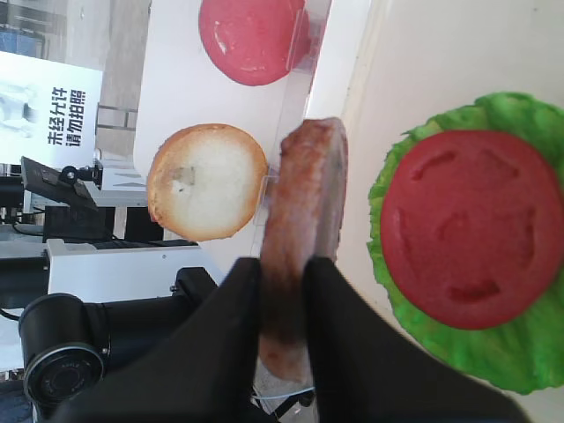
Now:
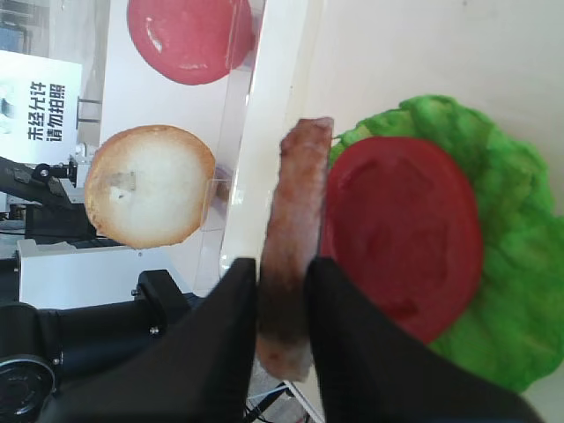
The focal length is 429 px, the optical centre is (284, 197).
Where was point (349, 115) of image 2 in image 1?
[411, 113]
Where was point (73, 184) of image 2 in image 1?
[98, 187]
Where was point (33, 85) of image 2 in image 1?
[55, 90]
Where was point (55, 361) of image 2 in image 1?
[104, 351]
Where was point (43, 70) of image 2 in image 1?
[66, 76]
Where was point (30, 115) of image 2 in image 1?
[51, 119]
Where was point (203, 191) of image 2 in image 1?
[253, 188]
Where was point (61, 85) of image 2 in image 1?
[81, 91]
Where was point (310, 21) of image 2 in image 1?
[370, 26]
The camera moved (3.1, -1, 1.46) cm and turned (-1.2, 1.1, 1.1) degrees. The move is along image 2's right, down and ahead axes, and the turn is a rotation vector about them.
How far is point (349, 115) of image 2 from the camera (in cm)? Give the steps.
Match in image 1: (411, 113)
Lens distortion: small
Corrected for the turn = (411, 113) rotated by (1.2, -1.1, -1.1) degrees = (401, 102)
Shift in x = 401 - 349 = 52 px
Pixels from centre = 401 - 284 = 117 px
Depth = (focal length * move right - pixels from centre * move ahead) / shift = (429 * 3.1 - 117 * 1.46) / 52 = (1329.9 - 170.82) / 52 = 1159.08 / 52 = 22.3 cm
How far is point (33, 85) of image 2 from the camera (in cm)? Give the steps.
Match in image 1: (55, 90)
Lens distortion: small
Corrected for the turn = (55, 90) rotated by (1.2, -1.1, -1.1) degrees = (41, 84)
Shift in x = 41 - 33 = 8 px, too small to triangulate
Estimated depth ~ 247.0 cm
